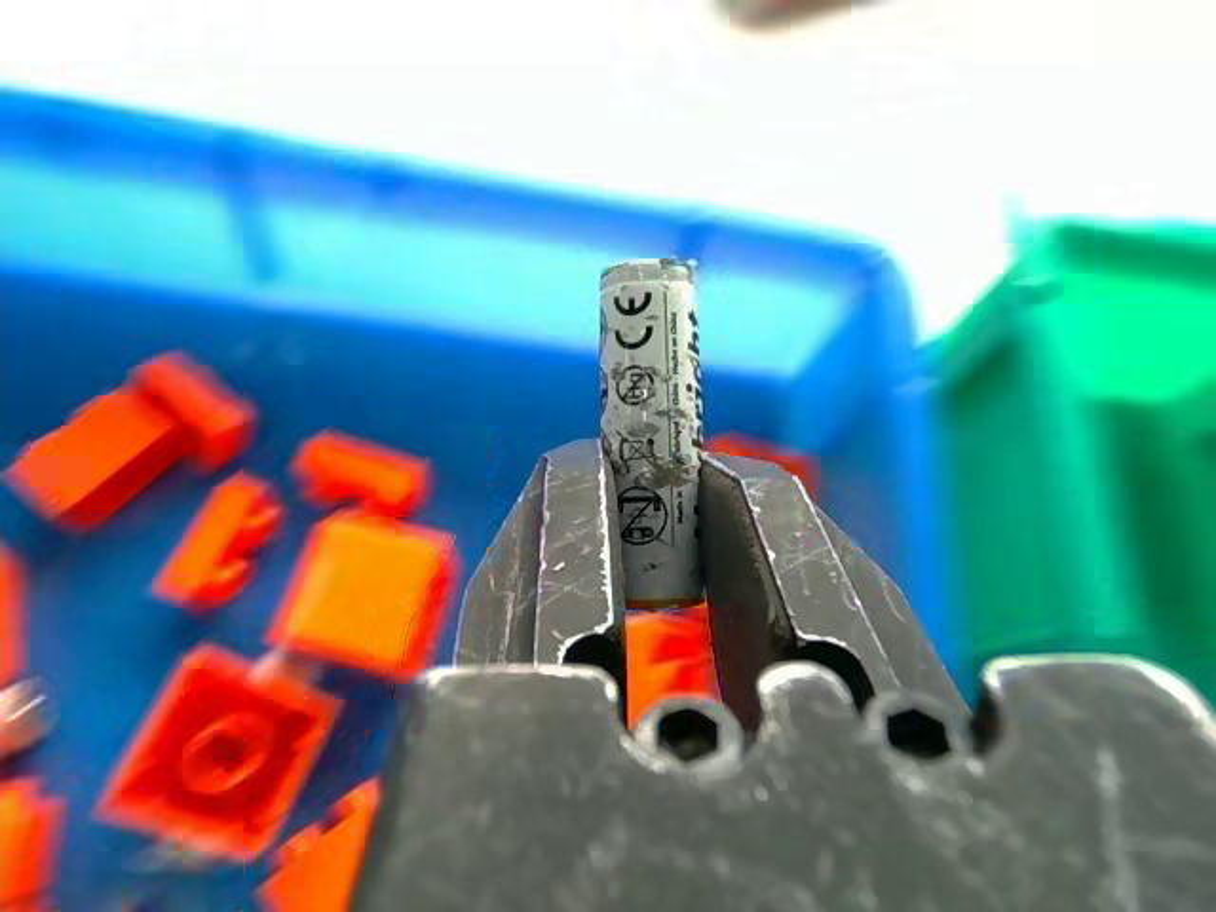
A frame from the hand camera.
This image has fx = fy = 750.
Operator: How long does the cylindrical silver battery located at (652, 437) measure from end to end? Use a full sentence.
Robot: In the real world, the longest dimension of the cylindrical silver battery located at (652, 437) is about 4.7 centimeters.
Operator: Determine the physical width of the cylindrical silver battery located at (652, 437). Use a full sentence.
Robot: The real-world width of the cylindrical silver battery located at (652, 437) is close to 1.4 centimeters.
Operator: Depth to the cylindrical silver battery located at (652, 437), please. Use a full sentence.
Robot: The cylindrical silver battery located at (652, 437) has a depth from the camera of 9.8 centimeters.
